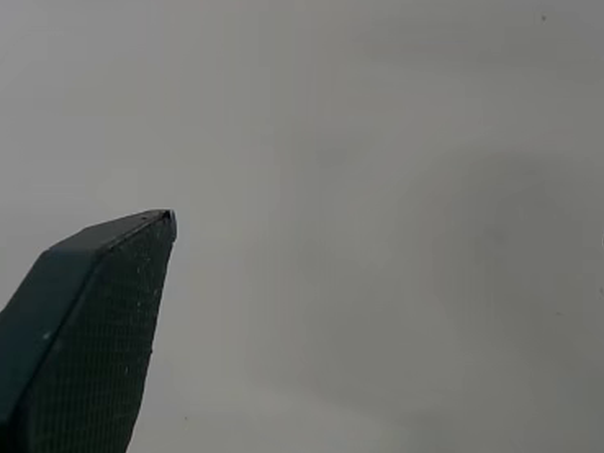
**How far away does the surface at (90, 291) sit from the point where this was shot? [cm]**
Around 7.2 centimeters.

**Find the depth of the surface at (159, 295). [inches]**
I'd say 4.0 inches.

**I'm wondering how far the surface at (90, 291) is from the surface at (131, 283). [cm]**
I get 1.4 centimeters.

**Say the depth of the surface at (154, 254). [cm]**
It's 9.7 centimeters away.

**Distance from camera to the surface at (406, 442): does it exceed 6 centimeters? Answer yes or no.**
Yes.

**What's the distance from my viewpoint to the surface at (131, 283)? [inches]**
The camera is 3.4 inches from the surface at (131, 283).

